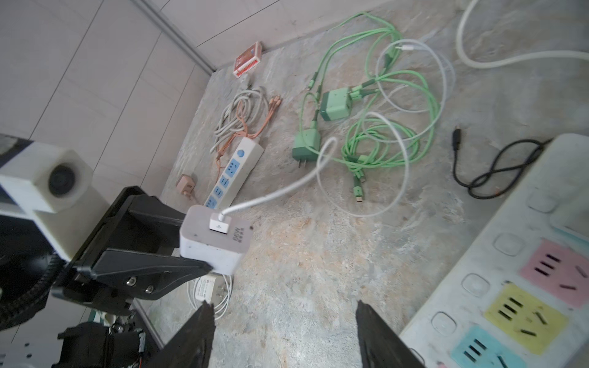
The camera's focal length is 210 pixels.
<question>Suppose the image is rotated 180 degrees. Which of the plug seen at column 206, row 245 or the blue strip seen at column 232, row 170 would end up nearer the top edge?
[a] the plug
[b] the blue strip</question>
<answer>a</answer>
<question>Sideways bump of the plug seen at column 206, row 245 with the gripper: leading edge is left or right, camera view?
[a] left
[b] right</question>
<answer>a</answer>
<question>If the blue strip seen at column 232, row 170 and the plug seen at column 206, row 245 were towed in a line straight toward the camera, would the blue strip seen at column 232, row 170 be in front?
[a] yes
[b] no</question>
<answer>b</answer>
